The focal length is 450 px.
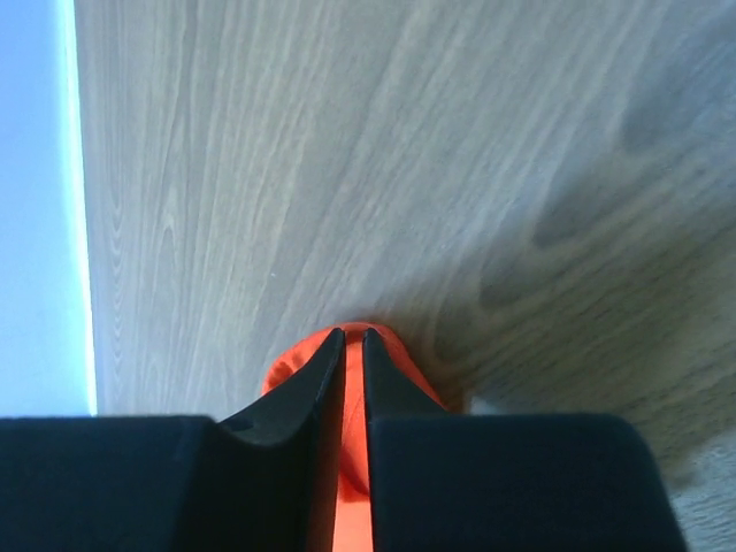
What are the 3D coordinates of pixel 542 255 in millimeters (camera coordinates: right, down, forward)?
(40, -5, 105)

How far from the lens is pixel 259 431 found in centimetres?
7.0

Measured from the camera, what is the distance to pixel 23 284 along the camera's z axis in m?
0.441

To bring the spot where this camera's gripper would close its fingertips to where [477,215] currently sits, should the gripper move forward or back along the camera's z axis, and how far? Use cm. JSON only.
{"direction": "back", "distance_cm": 3.5}

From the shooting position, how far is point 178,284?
0.273m

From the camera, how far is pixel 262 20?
15.0cm

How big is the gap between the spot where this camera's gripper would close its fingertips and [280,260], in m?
0.054

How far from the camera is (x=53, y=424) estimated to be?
0.034 meters

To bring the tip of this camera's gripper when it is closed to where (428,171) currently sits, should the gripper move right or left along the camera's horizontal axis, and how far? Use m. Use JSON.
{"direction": "right", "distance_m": 0.021}

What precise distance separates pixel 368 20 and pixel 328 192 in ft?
0.174

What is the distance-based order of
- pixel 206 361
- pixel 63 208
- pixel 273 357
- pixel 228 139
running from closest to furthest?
pixel 228 139, pixel 273 357, pixel 206 361, pixel 63 208

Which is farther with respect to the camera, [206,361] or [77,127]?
[77,127]

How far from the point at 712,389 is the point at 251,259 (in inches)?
6.61

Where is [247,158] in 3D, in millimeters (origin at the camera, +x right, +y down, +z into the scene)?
(-49, -48, 180)

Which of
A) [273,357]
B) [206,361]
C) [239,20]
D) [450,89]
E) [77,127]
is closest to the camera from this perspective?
[450,89]

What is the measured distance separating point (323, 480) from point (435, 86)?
0.094 meters

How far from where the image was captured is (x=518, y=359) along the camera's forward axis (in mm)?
118

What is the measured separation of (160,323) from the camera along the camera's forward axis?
320 mm

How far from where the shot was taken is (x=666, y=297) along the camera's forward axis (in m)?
0.089

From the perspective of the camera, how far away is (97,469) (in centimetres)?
3.2

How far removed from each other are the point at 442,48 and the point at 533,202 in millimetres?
43

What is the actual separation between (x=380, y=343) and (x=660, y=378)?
0.224 feet

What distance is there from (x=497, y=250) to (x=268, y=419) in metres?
0.068

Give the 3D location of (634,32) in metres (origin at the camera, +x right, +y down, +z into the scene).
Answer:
(0.047, -0.044, 0.080)

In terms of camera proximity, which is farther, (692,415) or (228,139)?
(228,139)

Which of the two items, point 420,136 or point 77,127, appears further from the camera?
point 77,127

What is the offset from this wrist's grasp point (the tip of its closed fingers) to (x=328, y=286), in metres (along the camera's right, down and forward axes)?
(-0.010, -0.017, 0.017)
